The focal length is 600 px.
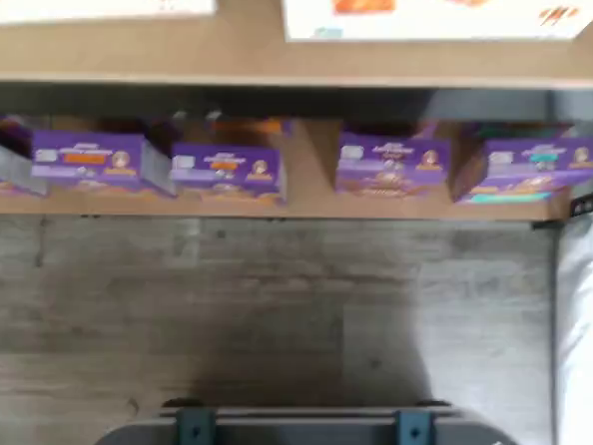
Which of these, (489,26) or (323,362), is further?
(323,362)

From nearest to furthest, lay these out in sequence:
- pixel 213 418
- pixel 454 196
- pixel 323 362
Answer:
pixel 213 418 → pixel 454 196 → pixel 323 362

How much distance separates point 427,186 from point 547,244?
0.306 meters

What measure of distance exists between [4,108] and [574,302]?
864mm

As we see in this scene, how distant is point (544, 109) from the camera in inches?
13.33

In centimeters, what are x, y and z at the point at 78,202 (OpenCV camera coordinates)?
(-35.3, -3.3, 98.3)

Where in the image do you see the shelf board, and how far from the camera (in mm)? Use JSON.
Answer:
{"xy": [256, 52], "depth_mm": 303}

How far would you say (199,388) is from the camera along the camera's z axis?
101.3 cm

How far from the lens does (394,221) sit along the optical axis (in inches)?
40.25

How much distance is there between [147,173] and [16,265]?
1.337 ft

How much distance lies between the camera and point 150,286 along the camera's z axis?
3.390ft

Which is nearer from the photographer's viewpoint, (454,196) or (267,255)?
(454,196)

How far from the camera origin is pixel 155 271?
3.396ft

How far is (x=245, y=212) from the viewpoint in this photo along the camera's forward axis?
96.4cm

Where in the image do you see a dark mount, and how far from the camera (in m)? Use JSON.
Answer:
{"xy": [296, 433], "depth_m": 0.677}

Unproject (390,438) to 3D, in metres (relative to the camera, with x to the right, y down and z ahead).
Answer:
(0.105, 0.241, 0.671)

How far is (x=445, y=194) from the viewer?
0.953 meters

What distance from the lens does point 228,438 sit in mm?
680

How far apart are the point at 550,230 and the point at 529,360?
0.218 meters
